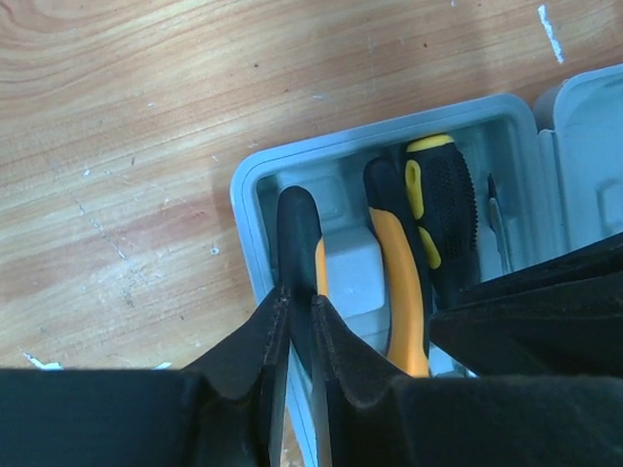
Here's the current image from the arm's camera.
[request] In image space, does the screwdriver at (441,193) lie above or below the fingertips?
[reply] Above
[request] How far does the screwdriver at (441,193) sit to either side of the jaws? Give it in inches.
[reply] Right 2.0 inches
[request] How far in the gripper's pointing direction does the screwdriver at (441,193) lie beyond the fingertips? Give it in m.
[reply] 0.039 meters
